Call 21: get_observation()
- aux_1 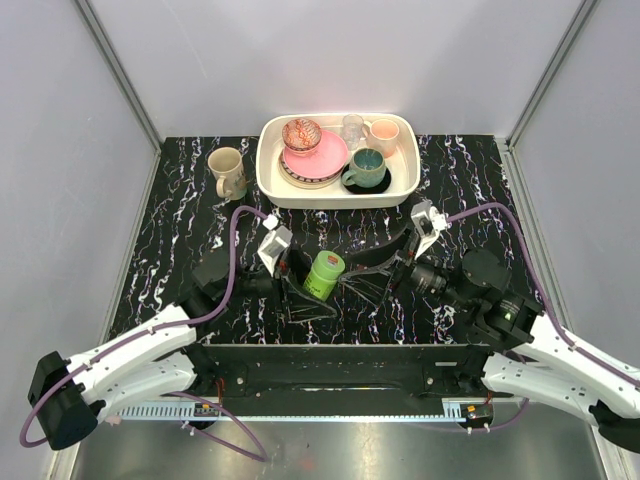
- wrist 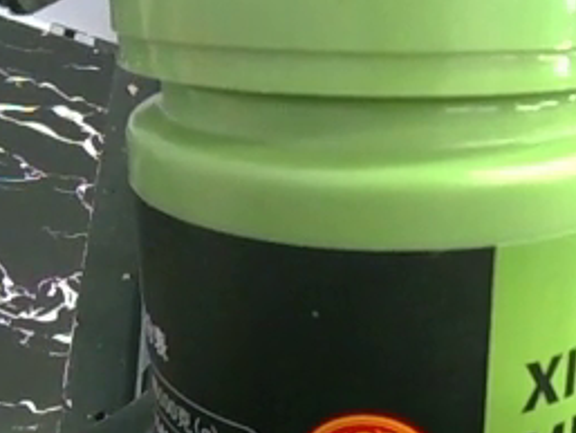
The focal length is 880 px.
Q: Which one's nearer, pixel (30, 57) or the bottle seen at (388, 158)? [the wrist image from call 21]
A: The nearer one is the bottle seen at (388, 158).
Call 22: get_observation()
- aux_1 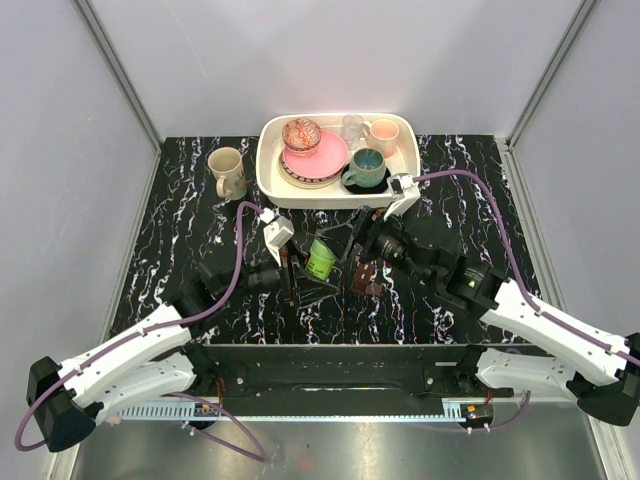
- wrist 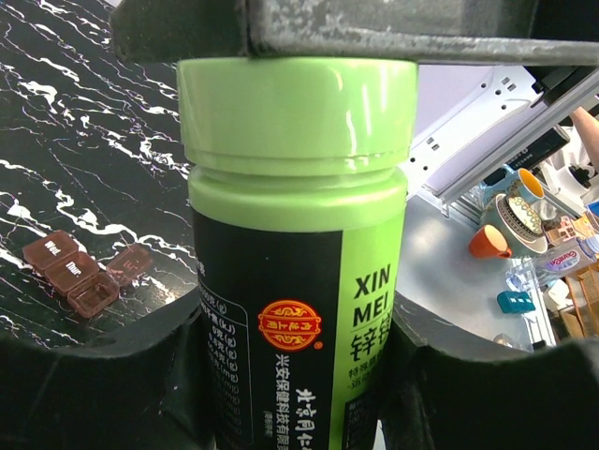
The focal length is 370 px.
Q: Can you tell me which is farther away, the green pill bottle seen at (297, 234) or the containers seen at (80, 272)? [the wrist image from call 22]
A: My answer is the containers.
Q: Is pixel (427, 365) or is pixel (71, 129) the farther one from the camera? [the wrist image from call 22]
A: I'd go with pixel (71, 129).
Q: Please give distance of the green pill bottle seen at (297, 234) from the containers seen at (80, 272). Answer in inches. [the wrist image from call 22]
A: approx 13.5 in
